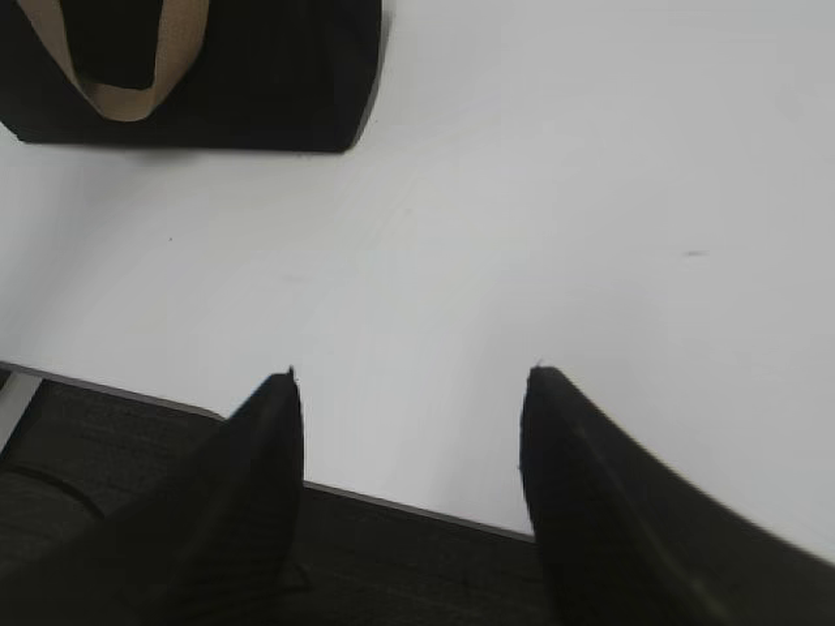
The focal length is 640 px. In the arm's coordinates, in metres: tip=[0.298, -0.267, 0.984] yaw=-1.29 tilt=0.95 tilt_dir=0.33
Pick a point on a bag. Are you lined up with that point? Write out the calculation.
Bag: at (249, 78)
Going straight down, the gripper lands at: (437, 561)
Offset right in the image ≈ -0.101 m
Offset up in the image ≈ 0.258 m
Image right, in the arm's axes = (cos(yaw), sin(yaw)) = (cos(-1.29), sin(-1.29)) = (0.277, -0.961)
Image up, in the arm's axes = (-sin(yaw), cos(yaw)) = (0.961, 0.277)
Move = offset right * image right + offset up * image up = -0.101 * (0.277, -0.961) + 0.258 * (0.961, 0.277) = (0.220, 0.169) m
Target = tip + move = (0.298, -0.267) + (0.220, 0.169) = (0.518, -0.098) m
Length of the move = sqrt(0.220^2 + 0.169^2) = 0.277 m
Lined up (within 0.02 m)? 0.277 >= 0.02, so no
